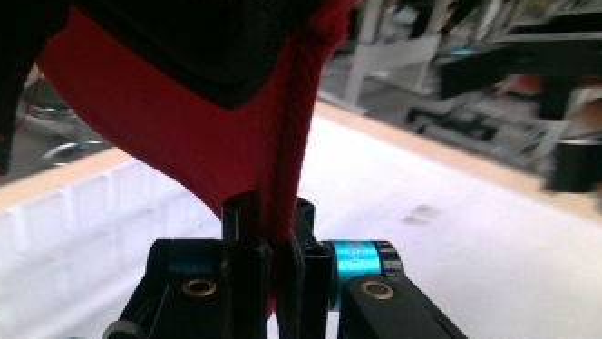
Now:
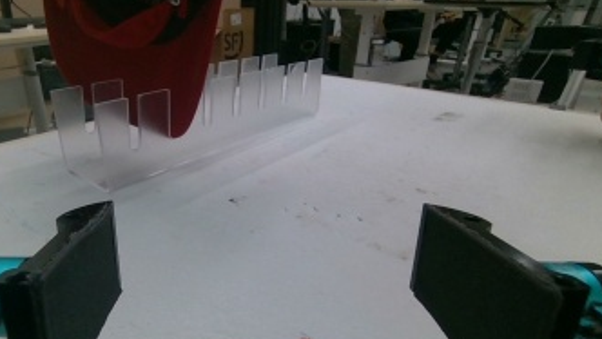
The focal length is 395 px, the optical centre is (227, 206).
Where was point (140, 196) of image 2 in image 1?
out of view
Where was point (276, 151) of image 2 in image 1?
hidden
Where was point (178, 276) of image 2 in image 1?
out of view
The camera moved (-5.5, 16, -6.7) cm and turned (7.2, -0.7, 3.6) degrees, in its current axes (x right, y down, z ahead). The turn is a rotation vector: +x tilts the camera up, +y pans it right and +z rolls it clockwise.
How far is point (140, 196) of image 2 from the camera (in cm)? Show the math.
Match in image 1: out of view, so can't triangulate
Estimated depth ~ 29.8 cm
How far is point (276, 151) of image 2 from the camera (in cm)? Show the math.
Match in image 1: hidden, so can't triangulate
Estimated depth ~ 38.2 cm
